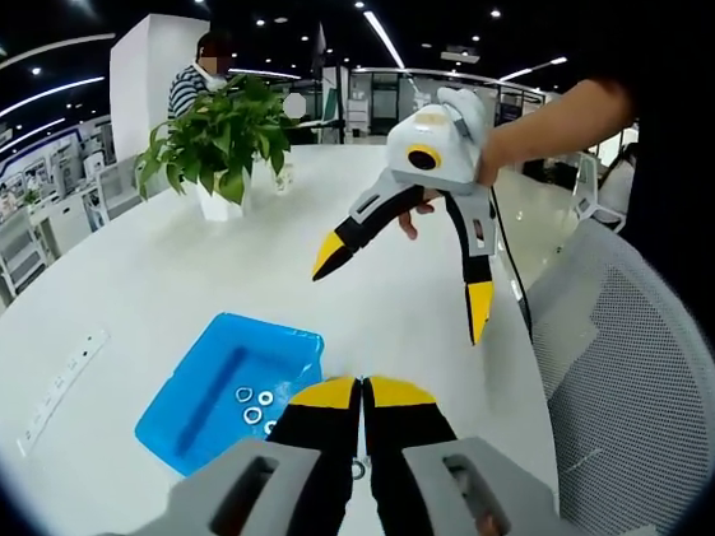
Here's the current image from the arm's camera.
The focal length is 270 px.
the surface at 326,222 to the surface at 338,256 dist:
33 cm
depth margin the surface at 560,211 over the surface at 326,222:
223 cm
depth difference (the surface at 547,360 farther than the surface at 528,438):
9 cm
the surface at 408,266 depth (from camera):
43 cm
